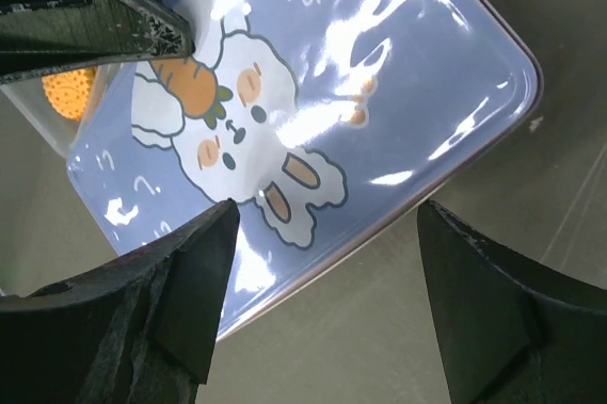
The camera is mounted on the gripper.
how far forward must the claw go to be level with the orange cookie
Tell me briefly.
The approach-axis offset between the TCP and the orange cookie is 0.12m.
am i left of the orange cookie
no
